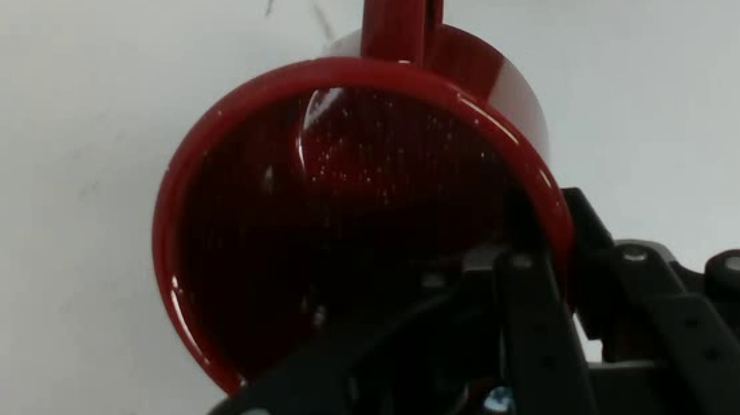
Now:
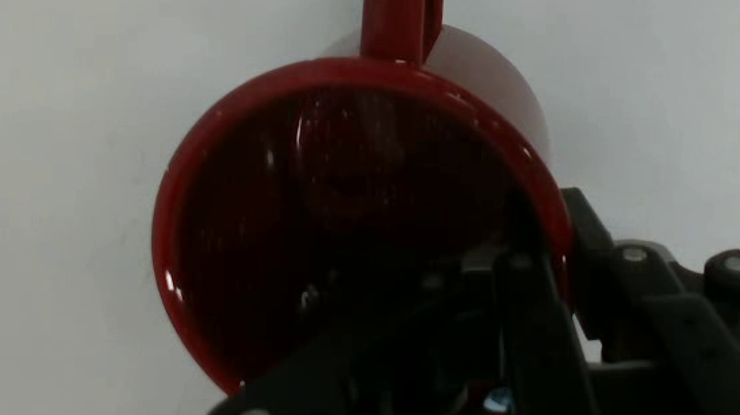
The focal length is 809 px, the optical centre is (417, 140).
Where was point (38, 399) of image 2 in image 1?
out of view
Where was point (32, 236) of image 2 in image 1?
[0, 139]
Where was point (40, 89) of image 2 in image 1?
[51, 29]
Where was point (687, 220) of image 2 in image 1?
hidden
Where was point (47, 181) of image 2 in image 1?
[29, 100]
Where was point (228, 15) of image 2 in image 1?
[219, 22]
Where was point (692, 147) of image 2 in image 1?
hidden
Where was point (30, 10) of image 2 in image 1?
out of view
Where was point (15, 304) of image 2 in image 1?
out of view
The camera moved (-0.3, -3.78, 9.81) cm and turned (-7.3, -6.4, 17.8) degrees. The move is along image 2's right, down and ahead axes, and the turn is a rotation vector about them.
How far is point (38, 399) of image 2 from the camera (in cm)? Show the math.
Match in image 1: out of view, so can't triangulate
Estimated depth ≈ 34.9 cm
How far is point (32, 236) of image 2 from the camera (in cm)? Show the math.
Match in image 1: (0, 139)
Lens distortion: small
Without the rotation = (0, 139) rotated by (7.3, 6.4, -17.8) degrees = (111, 148)
Shift in y = 148 - 236 = -88 px
Pixels from centre = 148 - 140 = 8 px
Depth = (focal length · move down - pixels from centre · move ahead) / shift = (809 · (-3.78) - 8 · 9.81) / (-88) = (-3058.02 - 78.48) / (-88) = -3136.5 / (-88) = 35.6 cm
